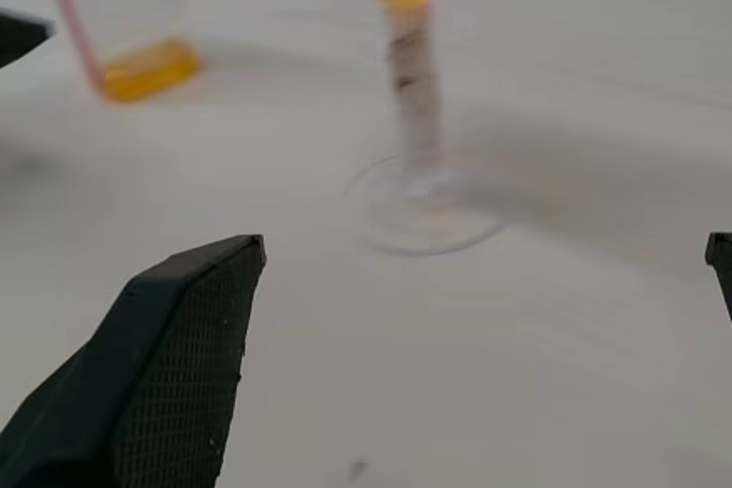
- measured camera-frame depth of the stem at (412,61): 0.209m
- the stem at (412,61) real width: 0.014m
